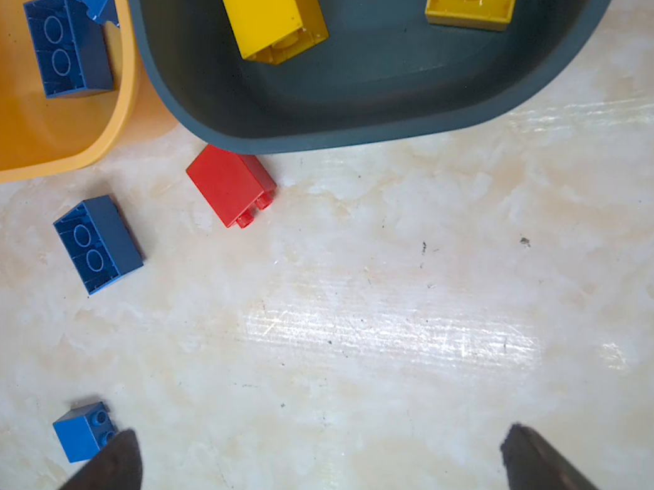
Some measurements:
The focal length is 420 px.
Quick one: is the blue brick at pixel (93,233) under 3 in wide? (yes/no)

Yes

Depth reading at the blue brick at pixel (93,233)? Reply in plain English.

The picture puts the blue brick at pixel (93,233) at a depth of 10.1 in.

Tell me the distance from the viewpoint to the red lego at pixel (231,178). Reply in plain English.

The depth of the red lego at pixel (231,178) is 8.7 in.

